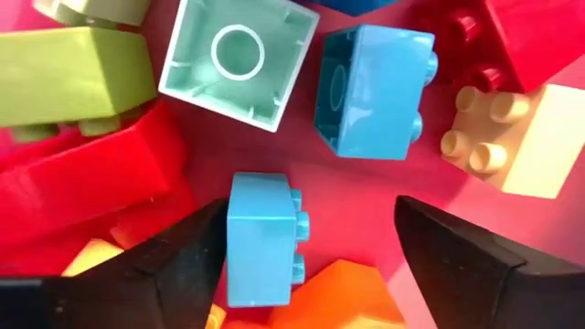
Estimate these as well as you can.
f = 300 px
range to the spot at [442, 100]: 11 cm
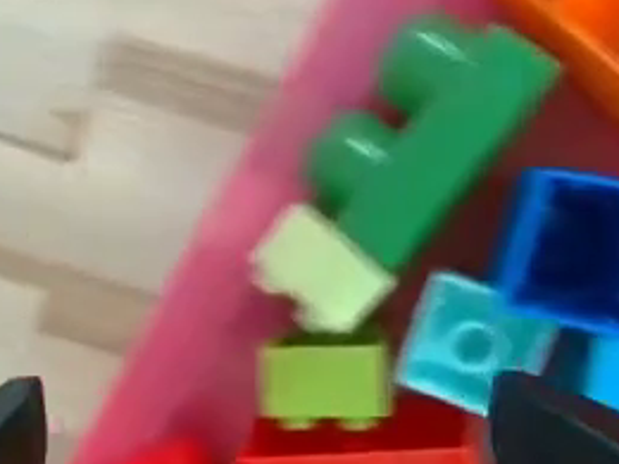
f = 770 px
range to the spot at [427, 122]: 20 cm
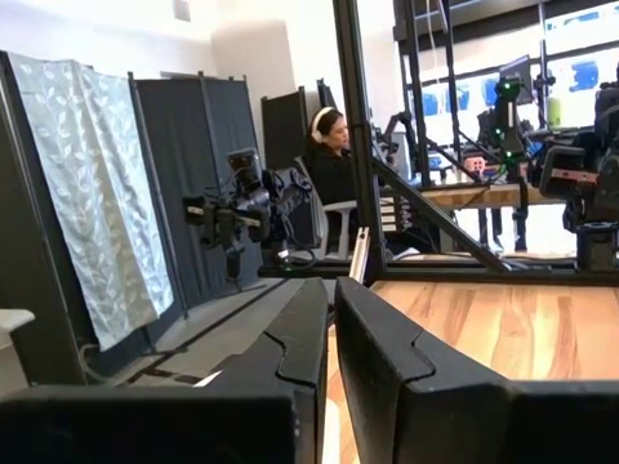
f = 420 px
range to the spot at [522, 201]: 165 cm
